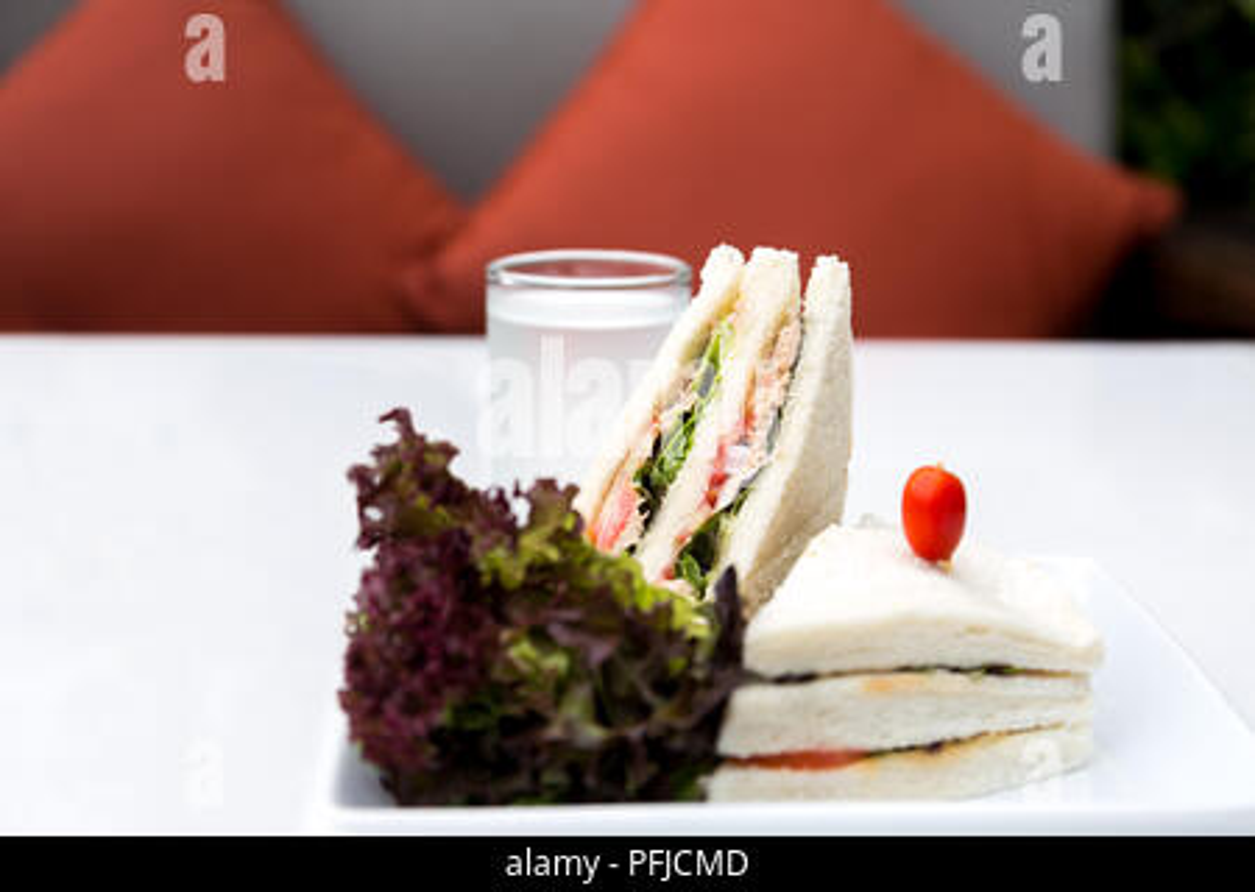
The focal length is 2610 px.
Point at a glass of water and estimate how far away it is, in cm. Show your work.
Position in the image: (570, 352)
Opposite edges: (497, 480), (626, 252)
Size in the image = sqrt((626 - 497)^2 + (480 - 252)^2) = 262 px
Actual size: about 9.8 cm
Distance = focal length * actual size / size in the image = 2610 * 9.8 / 262 = 97.6 cm
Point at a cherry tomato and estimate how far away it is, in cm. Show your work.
Position in the image: (932, 511)
Opposite edges: (932, 466), (935, 558)
Size in the image = sqrt((935 - 932)^2 + (558 - 466)^2) = 92 px
Actual size: about 2.7 cm
Distance = focal length * actual size / size in the image = 2610 * 2.7 / 92 = 76.6 cm
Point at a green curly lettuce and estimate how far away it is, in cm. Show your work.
Position in the image: (522, 648)
Opposite edges: (358, 539), (712, 765)
Size in the image = sqrt((712 - 358)^2 + (765 - 539)^2) = 420 px
Actual size: about 11.3 cm
Distance = focal length * actual size / size in the image = 2610 * 11.3 / 420 = 70.2 cm
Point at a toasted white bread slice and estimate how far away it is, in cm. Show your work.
Position in the image: (918, 770)
Opposite edges: (709, 795), (1091, 751)
Size in the image = sqrt((1091 - 709)^2 + (795 - 751)^2) = 385 px
Actual size: about 10.7 cm
Distance = focal length * actual size / size in the image = 2610 * 10.7 / 385 = 72.5 cm
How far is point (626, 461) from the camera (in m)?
0.86
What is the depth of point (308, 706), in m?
0.83
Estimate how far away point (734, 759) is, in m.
0.71
